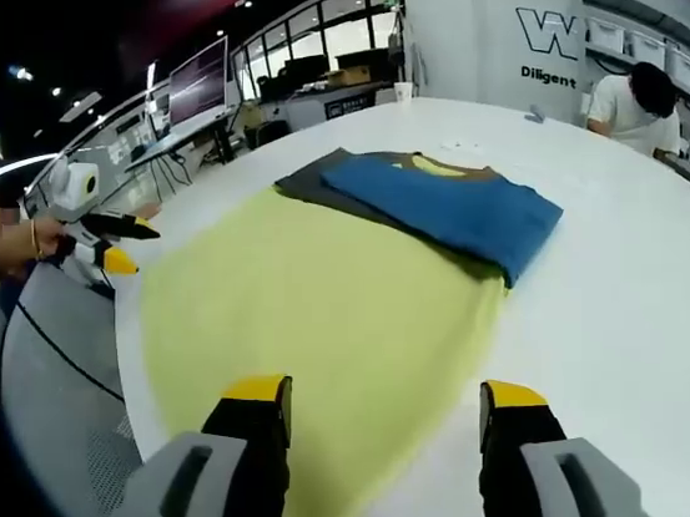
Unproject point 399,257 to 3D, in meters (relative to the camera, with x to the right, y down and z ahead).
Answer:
(0.046, -0.001, 0.221)

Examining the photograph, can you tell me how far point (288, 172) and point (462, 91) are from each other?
238.2cm

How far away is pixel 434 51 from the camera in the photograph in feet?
6.002

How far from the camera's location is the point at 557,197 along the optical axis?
255mm

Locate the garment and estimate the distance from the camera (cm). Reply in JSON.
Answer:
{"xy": [444, 206], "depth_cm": 25.2}

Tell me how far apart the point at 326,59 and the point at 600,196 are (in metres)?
3.193

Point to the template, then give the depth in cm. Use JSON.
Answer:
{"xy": [313, 312], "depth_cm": 19.5}

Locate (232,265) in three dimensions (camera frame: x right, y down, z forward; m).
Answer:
(-0.119, 0.007, 0.261)

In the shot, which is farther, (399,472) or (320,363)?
(320,363)

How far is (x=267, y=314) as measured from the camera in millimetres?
202

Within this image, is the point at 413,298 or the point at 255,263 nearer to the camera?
the point at 413,298

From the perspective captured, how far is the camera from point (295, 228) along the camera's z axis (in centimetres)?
28.8

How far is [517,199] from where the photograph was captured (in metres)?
0.232

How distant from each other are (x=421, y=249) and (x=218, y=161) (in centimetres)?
445.6

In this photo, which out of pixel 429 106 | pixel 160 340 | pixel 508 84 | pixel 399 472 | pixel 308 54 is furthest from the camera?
pixel 308 54

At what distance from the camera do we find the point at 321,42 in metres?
3.328

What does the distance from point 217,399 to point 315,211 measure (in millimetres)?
227

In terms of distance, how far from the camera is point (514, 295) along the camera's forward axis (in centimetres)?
16.8

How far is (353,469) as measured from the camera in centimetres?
10.6
